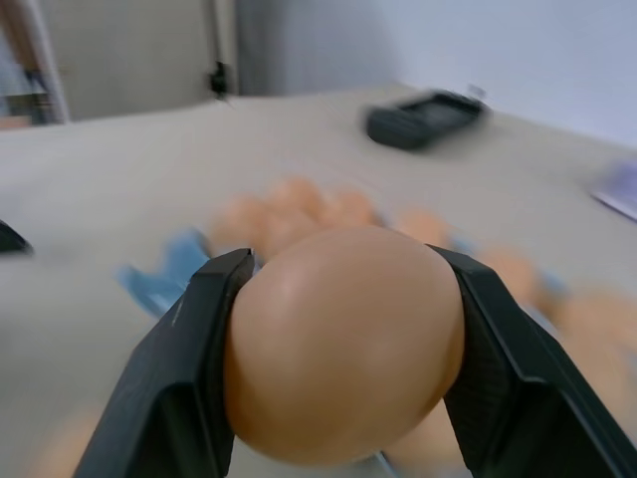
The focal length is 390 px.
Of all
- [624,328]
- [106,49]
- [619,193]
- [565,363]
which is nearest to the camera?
[565,363]

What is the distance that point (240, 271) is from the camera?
8.2 centimetres

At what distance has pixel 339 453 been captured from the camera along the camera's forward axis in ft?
0.212

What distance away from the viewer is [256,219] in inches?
9.62

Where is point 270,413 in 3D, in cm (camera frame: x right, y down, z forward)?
(-0.7, 2.8, 6.2)

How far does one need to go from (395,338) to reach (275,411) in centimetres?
2.3

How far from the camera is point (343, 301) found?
0.064 metres

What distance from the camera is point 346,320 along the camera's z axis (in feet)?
0.207

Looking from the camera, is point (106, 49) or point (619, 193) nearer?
point (619, 193)

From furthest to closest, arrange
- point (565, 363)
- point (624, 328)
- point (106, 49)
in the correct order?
1. point (106, 49)
2. point (624, 328)
3. point (565, 363)

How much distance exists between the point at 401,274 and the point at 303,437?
1.24 inches

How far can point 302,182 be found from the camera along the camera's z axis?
11.23 inches

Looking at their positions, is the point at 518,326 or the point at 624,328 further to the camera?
the point at 624,328

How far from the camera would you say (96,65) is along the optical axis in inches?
31.38

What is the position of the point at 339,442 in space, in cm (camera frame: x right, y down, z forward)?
(0.5, 3.3, 6.3)

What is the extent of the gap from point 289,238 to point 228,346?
157 mm

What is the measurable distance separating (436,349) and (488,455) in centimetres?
1.9

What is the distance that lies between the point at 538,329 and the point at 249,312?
49mm

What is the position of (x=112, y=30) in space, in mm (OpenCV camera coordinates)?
(-403, -422, 787)

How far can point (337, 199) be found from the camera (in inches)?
10.50

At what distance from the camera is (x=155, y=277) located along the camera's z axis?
0.220m

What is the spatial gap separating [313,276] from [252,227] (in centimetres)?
17.8

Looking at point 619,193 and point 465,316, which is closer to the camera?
point 465,316
